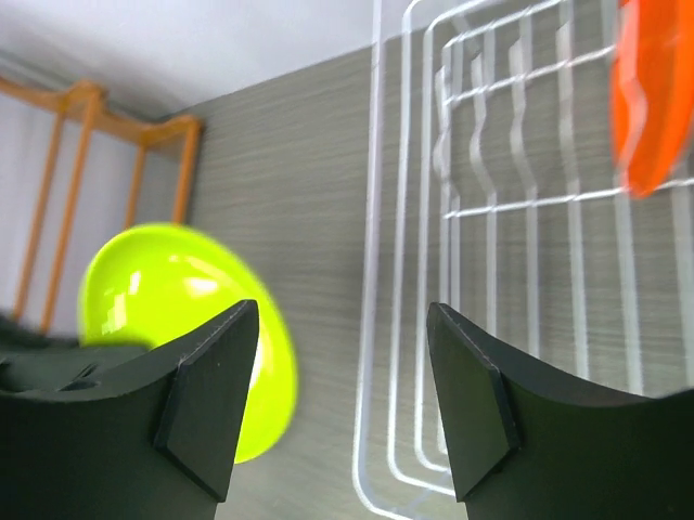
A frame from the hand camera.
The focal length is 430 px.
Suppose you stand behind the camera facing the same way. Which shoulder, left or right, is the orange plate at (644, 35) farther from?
Left
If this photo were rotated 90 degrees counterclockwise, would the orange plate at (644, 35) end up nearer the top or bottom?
Top
